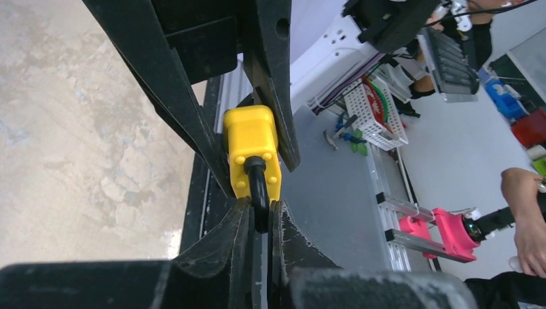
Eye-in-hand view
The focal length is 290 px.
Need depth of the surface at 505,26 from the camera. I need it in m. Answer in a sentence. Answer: Seen from the camera, the surface at 505,26 lies at a depth of 2.411 metres.
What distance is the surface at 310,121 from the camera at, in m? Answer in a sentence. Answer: Seen from the camera, the surface at 310,121 lies at a depth of 0.840 metres.
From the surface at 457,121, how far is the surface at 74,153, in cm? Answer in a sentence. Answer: From the surface at 457,121 to the surface at 74,153 it is 280.3 centimetres.
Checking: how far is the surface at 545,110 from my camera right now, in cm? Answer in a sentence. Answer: The camera is separated from the surface at 545,110 by 204.0 centimetres.
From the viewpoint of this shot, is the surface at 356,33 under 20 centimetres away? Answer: No.
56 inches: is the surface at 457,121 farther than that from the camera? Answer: Yes.
